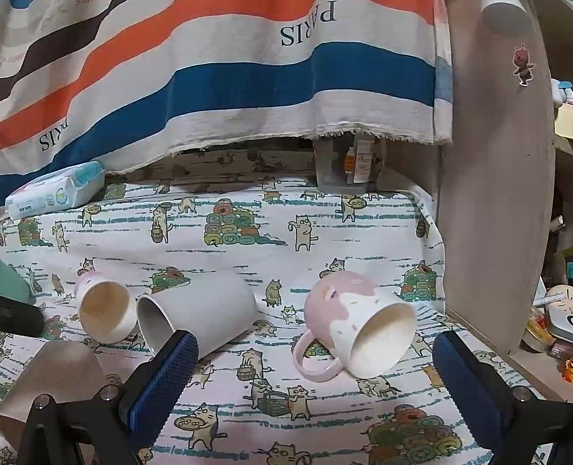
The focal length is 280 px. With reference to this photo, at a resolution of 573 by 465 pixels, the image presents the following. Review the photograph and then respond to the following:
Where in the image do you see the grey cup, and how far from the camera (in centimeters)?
[200, 313], 24.4 centimeters

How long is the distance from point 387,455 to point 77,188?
51.2 centimetres

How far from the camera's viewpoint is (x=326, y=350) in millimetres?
286

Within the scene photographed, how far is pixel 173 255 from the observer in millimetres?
377

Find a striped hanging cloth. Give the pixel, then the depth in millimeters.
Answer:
(177, 55), 304 millimeters

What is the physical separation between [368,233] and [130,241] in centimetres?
34.6

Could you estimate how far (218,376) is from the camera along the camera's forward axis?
0.794ft

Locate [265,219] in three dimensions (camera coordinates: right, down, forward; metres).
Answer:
(-0.028, -0.017, 0.382)

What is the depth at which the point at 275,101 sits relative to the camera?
1.226 feet

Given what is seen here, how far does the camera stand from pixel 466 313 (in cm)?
31.4

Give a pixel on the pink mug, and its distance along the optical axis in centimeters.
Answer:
(357, 322), 21.8 centimeters

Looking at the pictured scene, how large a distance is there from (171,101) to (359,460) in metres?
0.425

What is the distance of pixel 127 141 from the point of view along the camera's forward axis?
0.394 m

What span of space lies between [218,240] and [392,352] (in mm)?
260

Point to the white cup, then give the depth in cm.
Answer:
(103, 303), 31.4 cm

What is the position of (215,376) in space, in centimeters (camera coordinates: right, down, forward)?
(-7.1, 13.7, 24.2)

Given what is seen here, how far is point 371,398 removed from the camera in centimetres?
20.9

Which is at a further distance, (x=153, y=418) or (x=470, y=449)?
(x=470, y=449)

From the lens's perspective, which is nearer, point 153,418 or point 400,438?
point 153,418

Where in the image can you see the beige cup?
(57,381)

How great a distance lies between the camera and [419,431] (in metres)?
0.162

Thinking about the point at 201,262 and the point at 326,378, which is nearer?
the point at 326,378
